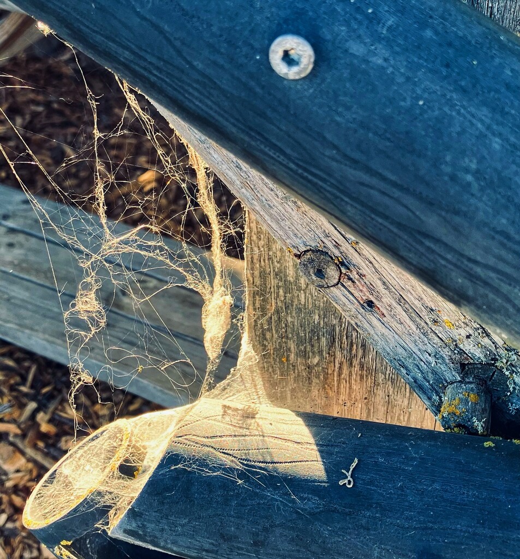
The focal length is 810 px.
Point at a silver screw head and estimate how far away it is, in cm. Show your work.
Location: (291, 56)
Opposite edges: (274, 40), (308, 73)
Size in pixels = sqrt((308 - 274)^2 + (73 - 40)^2) = 47 px
Physical size: about 1.3 cm
Depth = focal length * physical size / size in pixels = 810 * 1.3 / 47 = 22.4 cm
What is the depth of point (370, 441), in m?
0.309
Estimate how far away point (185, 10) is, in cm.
22.2
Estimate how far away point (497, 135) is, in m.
0.219
